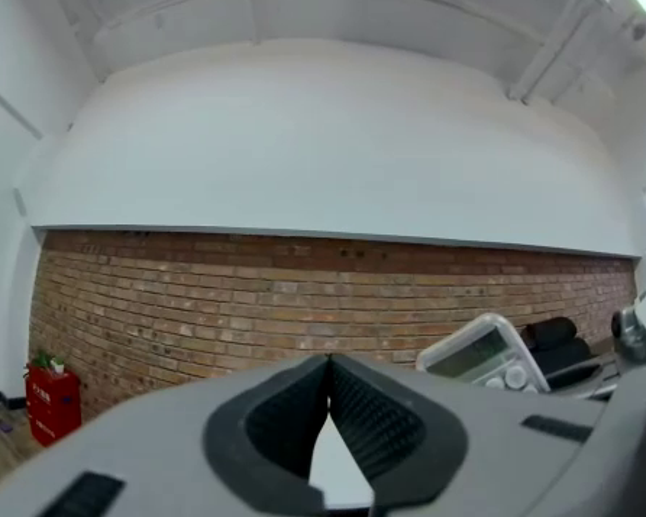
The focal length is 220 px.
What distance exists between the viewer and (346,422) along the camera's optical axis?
91 millimetres

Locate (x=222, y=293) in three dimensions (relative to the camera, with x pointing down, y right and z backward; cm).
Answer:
(16.0, -45.6, -94.0)

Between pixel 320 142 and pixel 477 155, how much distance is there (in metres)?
0.887

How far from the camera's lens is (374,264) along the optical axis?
0.986 meters

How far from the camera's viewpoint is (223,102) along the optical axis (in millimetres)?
1056

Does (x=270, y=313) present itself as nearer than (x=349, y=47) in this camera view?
Yes

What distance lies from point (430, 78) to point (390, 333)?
168.2 cm

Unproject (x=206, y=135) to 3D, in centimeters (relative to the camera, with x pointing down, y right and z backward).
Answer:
(-65.2, -62.5, -98.8)

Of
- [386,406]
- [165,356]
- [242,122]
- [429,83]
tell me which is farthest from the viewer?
[429,83]

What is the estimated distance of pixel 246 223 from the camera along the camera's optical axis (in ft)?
2.864

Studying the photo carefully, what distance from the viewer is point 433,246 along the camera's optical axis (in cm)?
101.4

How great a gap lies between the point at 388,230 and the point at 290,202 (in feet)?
1.415

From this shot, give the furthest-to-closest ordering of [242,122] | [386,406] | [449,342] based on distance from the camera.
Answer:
[242,122]
[449,342]
[386,406]

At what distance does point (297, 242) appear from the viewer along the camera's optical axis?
1.005m

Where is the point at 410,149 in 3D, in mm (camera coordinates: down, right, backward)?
(-551, 445, -990)

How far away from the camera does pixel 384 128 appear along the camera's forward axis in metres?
1.021

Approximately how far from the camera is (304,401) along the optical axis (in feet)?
0.287

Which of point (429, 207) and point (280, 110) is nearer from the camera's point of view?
point (429, 207)

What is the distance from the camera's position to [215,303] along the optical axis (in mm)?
928

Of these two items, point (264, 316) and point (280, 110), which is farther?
point (280, 110)

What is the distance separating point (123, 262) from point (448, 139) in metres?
1.923

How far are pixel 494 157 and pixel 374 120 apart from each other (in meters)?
0.756

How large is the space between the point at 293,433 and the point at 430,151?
125.2 centimetres
